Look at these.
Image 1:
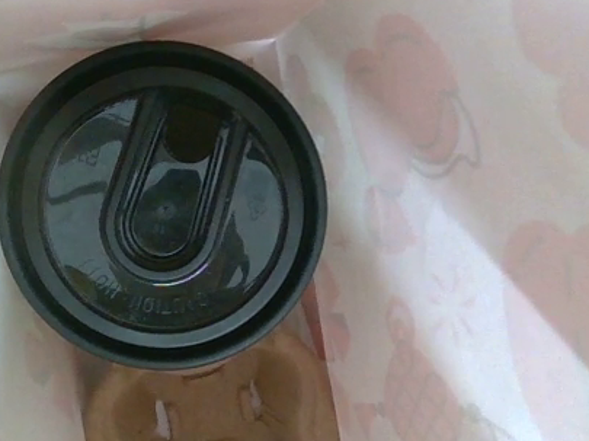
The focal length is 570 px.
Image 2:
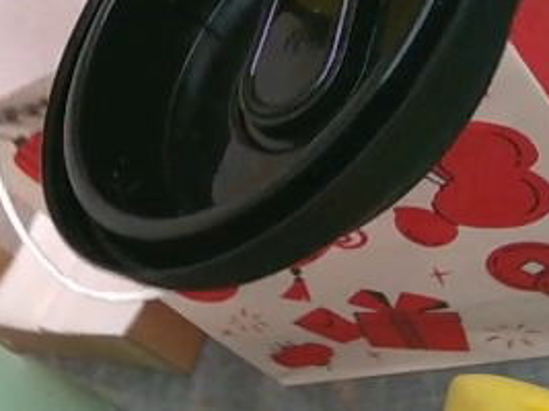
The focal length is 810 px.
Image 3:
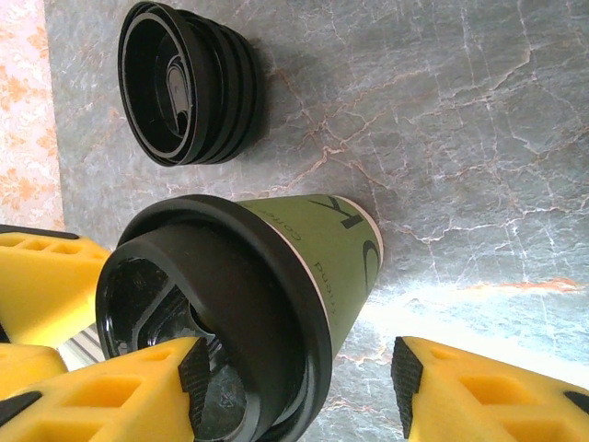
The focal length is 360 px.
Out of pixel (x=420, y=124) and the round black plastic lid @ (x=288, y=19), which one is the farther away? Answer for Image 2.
The round black plastic lid @ (x=288, y=19)
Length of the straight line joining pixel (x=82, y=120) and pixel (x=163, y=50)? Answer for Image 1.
3 cm
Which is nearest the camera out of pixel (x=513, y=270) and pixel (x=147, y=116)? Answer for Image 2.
Pixel (x=147, y=116)
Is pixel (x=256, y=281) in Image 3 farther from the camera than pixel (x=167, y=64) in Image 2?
No
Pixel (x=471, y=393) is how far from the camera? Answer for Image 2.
9 cm
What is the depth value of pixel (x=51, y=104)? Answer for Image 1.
15 cm
